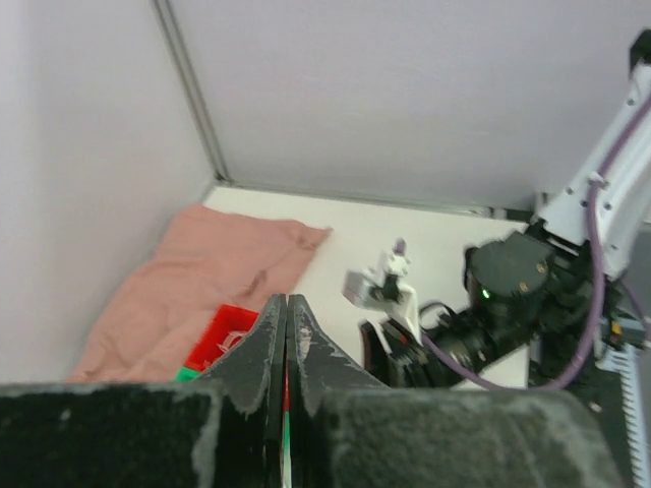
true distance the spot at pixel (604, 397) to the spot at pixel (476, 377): 33.9 centimetres.
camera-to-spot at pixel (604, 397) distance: 60.9 centimetres.
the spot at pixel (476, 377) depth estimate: 38.8 centimetres.
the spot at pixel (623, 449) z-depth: 56.3 centimetres.
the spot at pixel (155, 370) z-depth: 65.8 centimetres.
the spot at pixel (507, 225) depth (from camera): 85.4 centimetres.
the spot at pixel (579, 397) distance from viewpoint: 61.1 centimetres.
